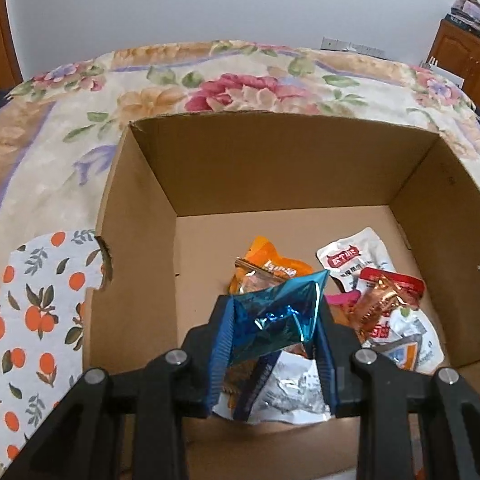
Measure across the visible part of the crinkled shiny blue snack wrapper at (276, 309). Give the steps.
Physical size ≈ 2.5 cm
Edges: (271, 287), (285, 347)
Apparent size = √((285 - 271)² + (347 - 287)²) = 62 px
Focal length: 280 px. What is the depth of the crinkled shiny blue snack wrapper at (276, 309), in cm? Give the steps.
Distance from the camera = focal length · physical size / apparent size = 280 · 2.5 / 62 = 11.3 cm
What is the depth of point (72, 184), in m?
0.33
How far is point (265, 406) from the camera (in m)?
0.17
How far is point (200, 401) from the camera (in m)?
0.07
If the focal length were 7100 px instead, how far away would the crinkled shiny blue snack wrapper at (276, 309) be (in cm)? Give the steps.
Distance from the camera = focal length · physical size / apparent size = 7100 · 2.5 / 62 = 286.3 cm
